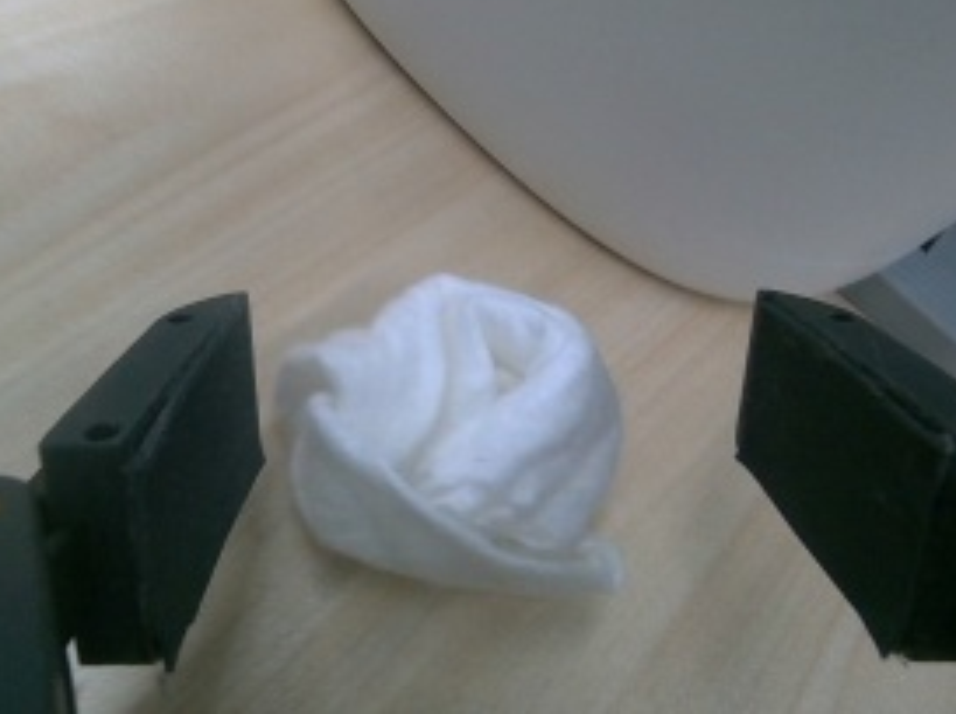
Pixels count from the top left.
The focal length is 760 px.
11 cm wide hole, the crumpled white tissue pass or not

Yes.

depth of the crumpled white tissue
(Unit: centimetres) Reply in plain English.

9.6 cm, roughly.

